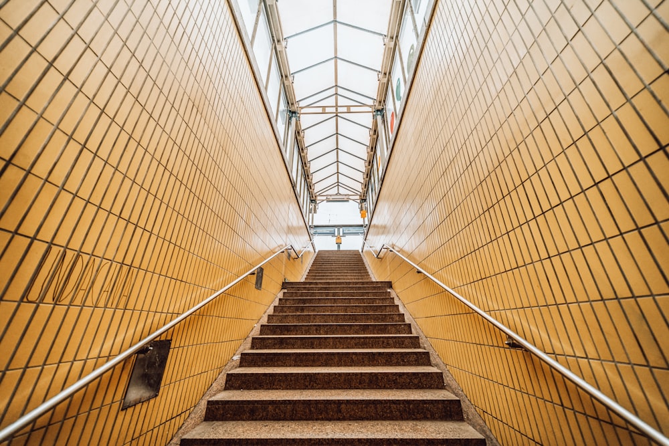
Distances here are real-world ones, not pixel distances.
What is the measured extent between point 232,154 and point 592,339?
284cm

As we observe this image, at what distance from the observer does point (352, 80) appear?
6.42 metres

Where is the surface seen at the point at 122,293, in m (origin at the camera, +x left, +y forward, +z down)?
(1.06, 1.35, 0.35)

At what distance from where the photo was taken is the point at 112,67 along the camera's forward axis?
1311 mm

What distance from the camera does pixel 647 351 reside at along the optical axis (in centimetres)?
90

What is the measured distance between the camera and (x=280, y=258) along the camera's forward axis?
4.75 metres

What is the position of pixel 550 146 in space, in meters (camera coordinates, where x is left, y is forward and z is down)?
(-1.00, 1.26, -0.36)

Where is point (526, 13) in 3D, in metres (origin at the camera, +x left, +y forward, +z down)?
(-1.01, 1.43, -1.11)

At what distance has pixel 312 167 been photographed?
31.0 ft

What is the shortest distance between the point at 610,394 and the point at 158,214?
2252mm

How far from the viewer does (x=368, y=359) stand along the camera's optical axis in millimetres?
2469

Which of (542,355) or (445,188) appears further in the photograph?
(445,188)

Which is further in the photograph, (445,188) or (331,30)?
(331,30)

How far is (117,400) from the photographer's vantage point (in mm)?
1337

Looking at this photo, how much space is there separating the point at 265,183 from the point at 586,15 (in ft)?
11.3

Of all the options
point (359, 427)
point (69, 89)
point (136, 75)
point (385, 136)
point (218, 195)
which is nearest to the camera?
point (69, 89)

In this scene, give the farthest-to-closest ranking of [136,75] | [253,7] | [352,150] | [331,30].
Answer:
[352,150], [331,30], [253,7], [136,75]

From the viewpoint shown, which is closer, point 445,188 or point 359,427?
point 359,427

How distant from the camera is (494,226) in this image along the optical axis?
1693mm

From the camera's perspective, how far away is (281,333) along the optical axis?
3.11m

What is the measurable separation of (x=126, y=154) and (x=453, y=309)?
249cm

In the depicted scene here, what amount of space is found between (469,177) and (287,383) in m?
2.13

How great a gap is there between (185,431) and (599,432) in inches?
86.2
